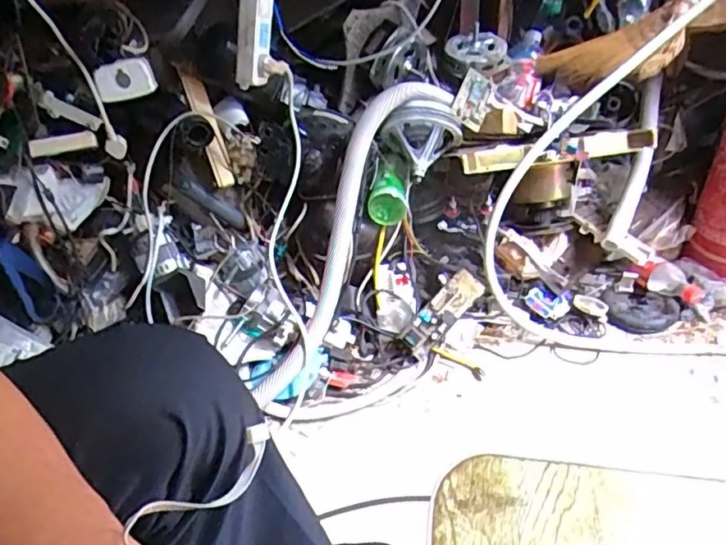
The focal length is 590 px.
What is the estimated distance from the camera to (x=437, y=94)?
1032mm

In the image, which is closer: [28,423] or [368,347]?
[28,423]

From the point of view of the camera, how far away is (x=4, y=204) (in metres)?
0.888

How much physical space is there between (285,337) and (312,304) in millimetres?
103

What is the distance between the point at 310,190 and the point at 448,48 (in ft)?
1.215

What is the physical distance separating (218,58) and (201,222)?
0.987 feet

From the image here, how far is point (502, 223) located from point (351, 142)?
331 millimetres

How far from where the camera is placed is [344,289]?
3.537 ft

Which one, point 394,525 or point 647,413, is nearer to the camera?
point 394,525

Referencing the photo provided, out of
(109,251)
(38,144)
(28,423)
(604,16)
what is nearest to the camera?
(28,423)

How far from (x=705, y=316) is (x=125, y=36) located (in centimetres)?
113.1

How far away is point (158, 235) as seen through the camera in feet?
3.326

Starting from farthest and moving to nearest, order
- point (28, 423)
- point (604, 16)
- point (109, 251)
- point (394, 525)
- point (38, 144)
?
point (604, 16) > point (109, 251) > point (38, 144) > point (394, 525) > point (28, 423)

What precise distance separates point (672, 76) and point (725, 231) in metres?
0.305

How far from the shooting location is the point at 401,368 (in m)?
1.032

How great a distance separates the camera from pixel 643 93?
3.741 feet

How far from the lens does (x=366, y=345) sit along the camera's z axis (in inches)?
41.85

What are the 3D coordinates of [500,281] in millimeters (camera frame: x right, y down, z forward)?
(249, 17, 1063)

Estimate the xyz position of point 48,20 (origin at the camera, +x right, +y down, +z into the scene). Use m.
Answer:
(-0.455, -0.364, 0.854)

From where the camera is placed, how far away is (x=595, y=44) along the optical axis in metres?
1.107

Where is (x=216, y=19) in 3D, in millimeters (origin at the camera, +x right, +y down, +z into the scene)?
(-259, -447, 1040)

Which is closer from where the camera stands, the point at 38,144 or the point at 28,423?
the point at 28,423

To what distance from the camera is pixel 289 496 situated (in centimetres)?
52.9
